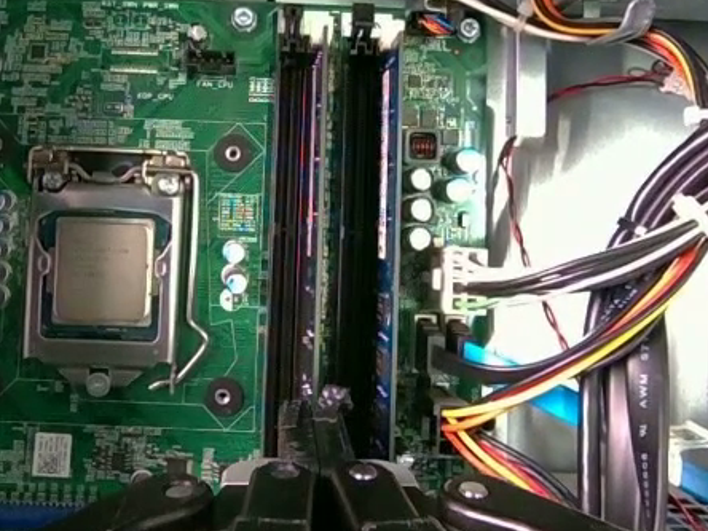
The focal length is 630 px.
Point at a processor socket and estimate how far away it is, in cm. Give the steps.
Pixel: (102, 271)
Edges: (102, 217), (102, 326)
Size in the image = 326 - 217 = 109 px
Real size ~ 3.3 cm
Distance = focal length * real size / size in the image = 630 * 3.3 / 109 = 19.1 cm
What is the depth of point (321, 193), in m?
0.20
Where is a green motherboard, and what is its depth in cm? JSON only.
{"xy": [85, 75], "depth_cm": 20.1}
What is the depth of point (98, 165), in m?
0.20
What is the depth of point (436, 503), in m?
0.10
